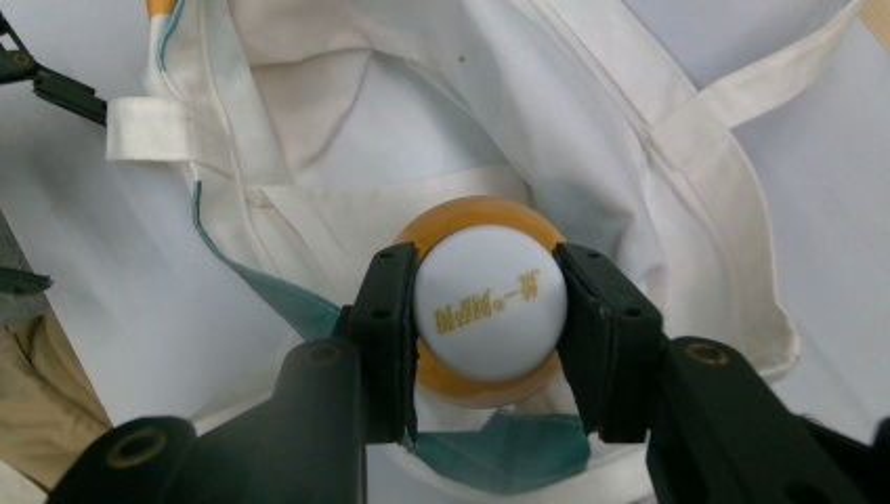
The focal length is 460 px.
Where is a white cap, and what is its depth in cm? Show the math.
Position in the image: (490, 288)
Edge pixels: (490, 225), (490, 381)
Size in the image = 381 - 225 = 156 px
True size ≈ 3.0 cm
Depth = focal length × true size / size in the image = 460 × 3.0 / 156 = 8.8 cm
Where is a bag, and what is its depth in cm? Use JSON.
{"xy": [345, 112], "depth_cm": 26.1}
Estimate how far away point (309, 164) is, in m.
0.253
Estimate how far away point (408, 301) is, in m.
0.087
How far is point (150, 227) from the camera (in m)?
0.274
